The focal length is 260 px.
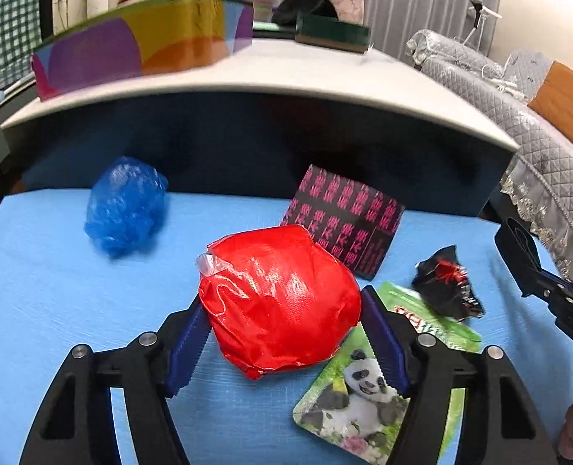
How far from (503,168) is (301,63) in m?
0.227

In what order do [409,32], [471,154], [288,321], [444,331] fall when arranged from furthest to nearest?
1. [409,32]
2. [471,154]
3. [444,331]
4. [288,321]

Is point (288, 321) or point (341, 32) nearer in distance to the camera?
point (288, 321)

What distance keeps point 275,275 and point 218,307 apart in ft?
0.089

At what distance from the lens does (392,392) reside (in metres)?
0.106

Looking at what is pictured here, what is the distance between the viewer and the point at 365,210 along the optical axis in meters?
0.163

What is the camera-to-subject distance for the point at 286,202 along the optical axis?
0.694 feet

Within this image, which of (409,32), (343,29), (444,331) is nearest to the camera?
(444,331)

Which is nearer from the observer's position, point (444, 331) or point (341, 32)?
point (444, 331)

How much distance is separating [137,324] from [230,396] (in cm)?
7.3

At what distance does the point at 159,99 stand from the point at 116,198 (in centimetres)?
7.7

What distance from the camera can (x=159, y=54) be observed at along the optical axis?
0.504 ft

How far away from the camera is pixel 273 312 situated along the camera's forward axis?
0.098 metres

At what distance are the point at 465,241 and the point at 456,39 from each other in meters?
2.206

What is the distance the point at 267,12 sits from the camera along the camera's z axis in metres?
0.458

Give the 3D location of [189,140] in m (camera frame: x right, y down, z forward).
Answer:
(-0.074, -0.069, 0.176)

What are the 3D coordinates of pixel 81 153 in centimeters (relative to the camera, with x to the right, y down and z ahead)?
(-19.9, -7.5, 18.0)

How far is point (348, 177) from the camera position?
0.195 m

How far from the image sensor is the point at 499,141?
15.5 centimetres

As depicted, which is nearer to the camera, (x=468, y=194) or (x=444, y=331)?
(x=444, y=331)

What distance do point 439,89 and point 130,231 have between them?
0.371 meters

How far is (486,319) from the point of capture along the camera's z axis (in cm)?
14.9

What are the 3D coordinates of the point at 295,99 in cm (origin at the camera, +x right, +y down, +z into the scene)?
(0.6, -8.7, 15.2)
